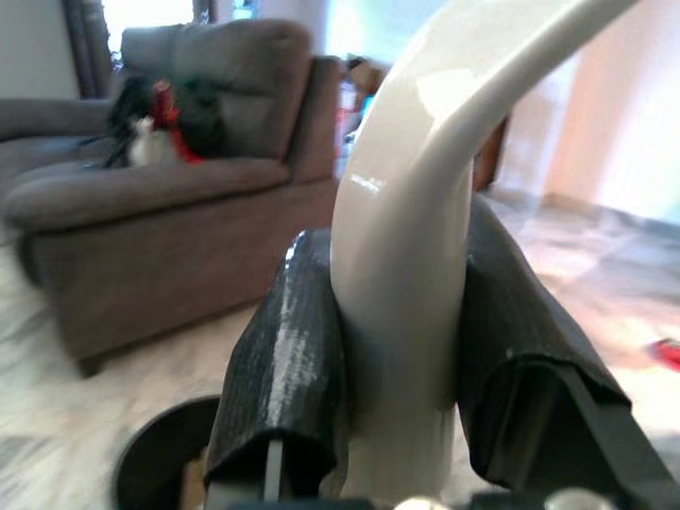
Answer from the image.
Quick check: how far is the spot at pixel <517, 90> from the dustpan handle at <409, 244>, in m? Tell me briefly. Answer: Roughly 0.035 m in a straight line.
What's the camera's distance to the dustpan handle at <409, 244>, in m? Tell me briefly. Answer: Roughly 0.058 m.
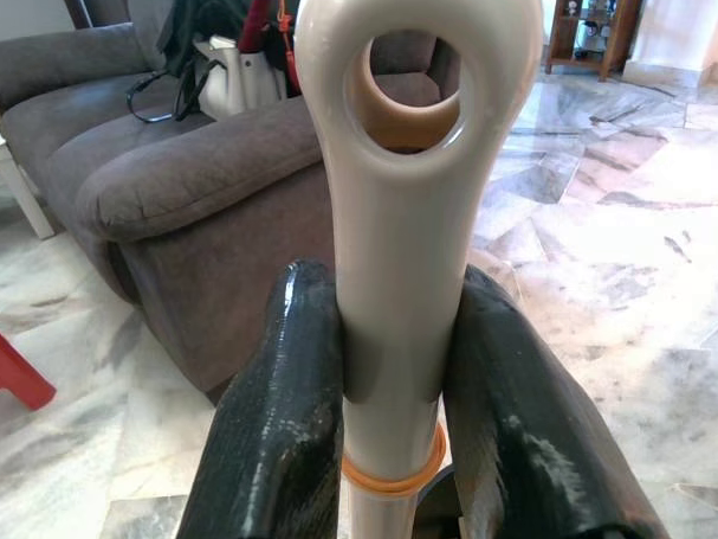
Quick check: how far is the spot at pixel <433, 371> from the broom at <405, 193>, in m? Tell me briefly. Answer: Roughly 0.036 m in a straight line.
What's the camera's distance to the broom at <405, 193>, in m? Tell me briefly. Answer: Roughly 0.062 m.
